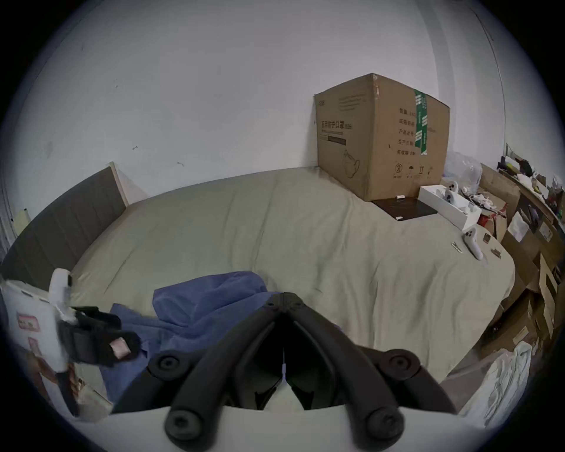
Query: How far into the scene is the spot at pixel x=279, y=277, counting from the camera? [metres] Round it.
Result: 0.35
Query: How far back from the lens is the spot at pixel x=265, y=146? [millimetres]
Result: 986
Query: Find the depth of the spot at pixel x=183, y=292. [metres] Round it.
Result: 0.28
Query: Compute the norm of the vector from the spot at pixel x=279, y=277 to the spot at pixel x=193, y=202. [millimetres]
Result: 628
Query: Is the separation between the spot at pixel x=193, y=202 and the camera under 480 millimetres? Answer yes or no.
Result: No
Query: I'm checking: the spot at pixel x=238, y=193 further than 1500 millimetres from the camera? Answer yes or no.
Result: No
